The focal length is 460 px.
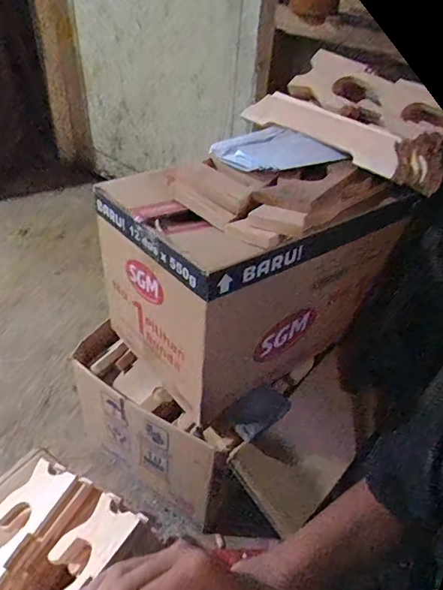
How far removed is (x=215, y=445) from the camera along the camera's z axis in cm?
62.1

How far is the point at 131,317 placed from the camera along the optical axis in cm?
66.0

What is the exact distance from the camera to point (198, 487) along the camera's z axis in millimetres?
686

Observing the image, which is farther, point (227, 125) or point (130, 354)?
point (227, 125)

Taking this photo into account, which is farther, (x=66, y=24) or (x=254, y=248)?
(x=66, y=24)

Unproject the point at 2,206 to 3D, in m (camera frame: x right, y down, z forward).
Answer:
(-0.696, -0.283, 1.457)

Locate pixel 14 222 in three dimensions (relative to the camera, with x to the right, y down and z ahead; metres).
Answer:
(-0.643, -0.225, 1.425)

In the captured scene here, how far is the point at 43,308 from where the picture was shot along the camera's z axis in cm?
114.1

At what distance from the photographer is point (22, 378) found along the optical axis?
1026mm

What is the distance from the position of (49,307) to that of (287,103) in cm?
75.8

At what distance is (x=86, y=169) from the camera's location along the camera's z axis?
1704mm

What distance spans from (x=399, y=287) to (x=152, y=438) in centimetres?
42.6

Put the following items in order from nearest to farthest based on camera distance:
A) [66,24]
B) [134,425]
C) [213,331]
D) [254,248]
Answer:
[254,248]
[213,331]
[134,425]
[66,24]

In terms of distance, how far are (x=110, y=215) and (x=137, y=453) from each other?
1.243 ft

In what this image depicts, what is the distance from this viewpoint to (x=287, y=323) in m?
0.612

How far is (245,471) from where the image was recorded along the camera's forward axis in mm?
611

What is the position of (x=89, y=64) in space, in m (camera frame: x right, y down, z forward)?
(-0.403, -0.706, 1.401)

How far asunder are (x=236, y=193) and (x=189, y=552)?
38.5 cm

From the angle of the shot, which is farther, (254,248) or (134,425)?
(134,425)

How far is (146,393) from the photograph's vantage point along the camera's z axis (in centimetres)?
72.6

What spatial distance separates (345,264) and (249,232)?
0.163 m

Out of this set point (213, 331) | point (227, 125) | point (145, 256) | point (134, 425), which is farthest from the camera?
point (227, 125)

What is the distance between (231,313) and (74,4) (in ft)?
3.895
